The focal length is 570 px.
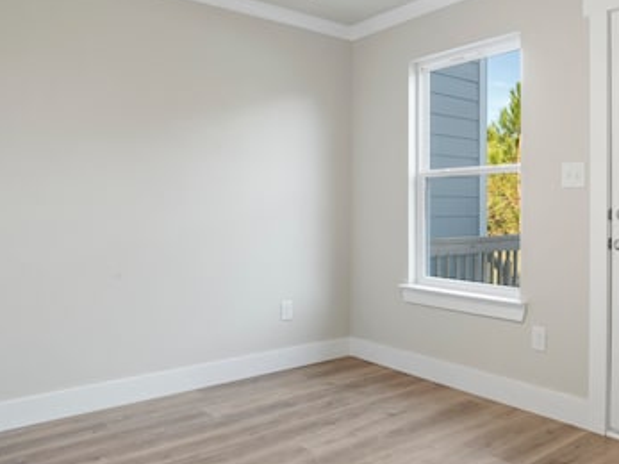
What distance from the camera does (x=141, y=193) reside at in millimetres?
3492

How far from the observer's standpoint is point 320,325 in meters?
4.21

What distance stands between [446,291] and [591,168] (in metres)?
1.25

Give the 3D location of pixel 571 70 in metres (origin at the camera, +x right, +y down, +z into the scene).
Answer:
(1.35, -0.83, 2.77)

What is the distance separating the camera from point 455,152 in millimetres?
3702

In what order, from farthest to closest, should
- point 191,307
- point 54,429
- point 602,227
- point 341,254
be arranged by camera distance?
1. point 341,254
2. point 191,307
3. point 54,429
4. point 602,227

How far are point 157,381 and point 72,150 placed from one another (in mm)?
1392

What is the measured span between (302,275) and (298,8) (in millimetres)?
1835

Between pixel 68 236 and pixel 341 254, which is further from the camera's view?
pixel 341 254

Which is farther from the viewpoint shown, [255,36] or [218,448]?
[255,36]

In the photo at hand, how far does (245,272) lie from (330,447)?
1472mm

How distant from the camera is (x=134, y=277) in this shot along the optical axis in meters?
3.48

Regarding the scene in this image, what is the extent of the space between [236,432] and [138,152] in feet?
5.48

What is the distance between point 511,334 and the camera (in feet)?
10.2

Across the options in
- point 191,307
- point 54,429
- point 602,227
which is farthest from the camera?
point 191,307

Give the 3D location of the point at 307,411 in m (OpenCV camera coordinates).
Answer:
(0.00, 0.99, 3.18)

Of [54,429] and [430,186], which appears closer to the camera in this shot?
[54,429]

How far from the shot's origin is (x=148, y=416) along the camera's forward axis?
3239 mm

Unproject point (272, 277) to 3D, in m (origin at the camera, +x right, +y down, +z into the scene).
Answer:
(-0.24, 0.31, 3.98)

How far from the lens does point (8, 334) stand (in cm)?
313

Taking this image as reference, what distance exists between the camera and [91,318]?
3.35 meters

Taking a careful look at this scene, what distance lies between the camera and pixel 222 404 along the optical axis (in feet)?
11.1

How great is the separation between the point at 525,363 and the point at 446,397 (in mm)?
530
